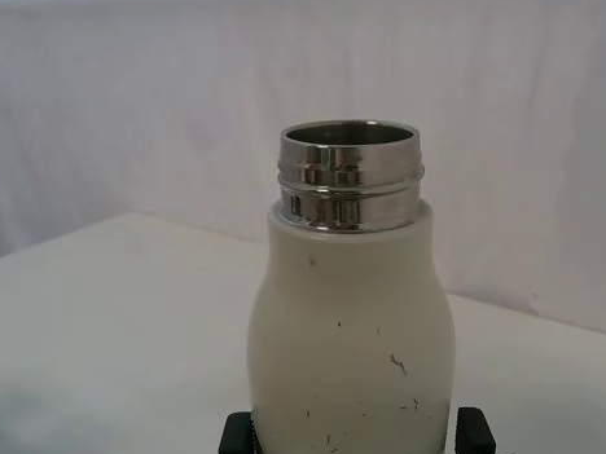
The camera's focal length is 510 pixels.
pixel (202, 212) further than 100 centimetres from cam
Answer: nope
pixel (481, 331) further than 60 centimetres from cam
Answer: nope
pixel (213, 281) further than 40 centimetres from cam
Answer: yep
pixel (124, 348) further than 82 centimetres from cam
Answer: nope
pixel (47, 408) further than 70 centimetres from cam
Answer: nope
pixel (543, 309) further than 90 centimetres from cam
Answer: nope
